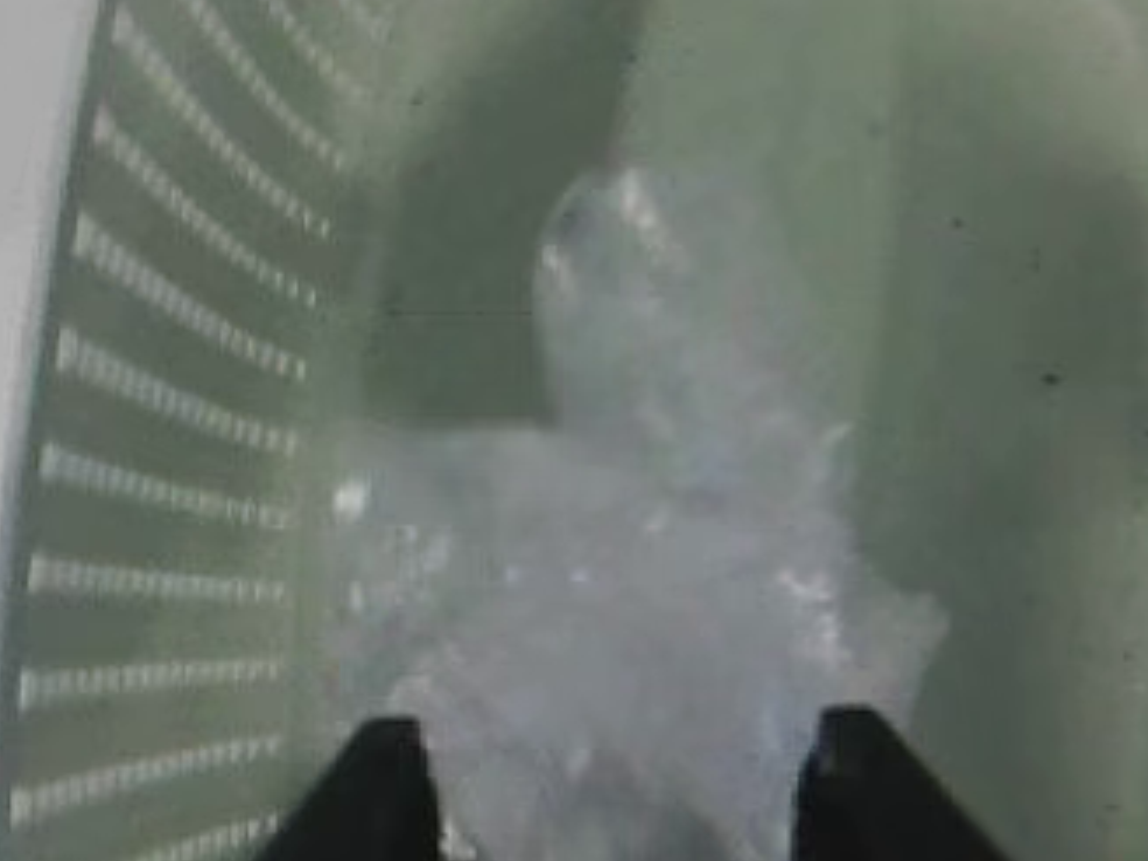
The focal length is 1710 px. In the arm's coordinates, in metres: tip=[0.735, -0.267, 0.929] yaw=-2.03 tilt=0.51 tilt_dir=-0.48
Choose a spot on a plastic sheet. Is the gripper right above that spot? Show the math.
Plastic sheet: pixel (635, 579)
Spot straight below the gripper: (585, 656)
Error right in the picture: about 0.007 m
Error up in the picture: about 0.010 m
Picture right, in the arm's axes = (cos(yaw), sin(yaw)) = (cos(-2.03), sin(-2.03)) = (-0.443, -0.896)
Picture up, in the arm's axes = (-sin(yaw), cos(yaw)) = (0.896, -0.443)
Move = error right * picture right + error up * picture up = 0.007 * (-0.443, -0.896) + 0.010 * (0.896, -0.443) = (0.006, -0.011) m
New position = tip + move = (0.735, -0.267) + (0.006, -0.011) = (0.741, -0.278) m
Length of the move = sqrt(0.006^2 + (-0.011)^2) = 0.013 m
Lined up (within 0.02 m)? 0.013 < 0.02, so yes
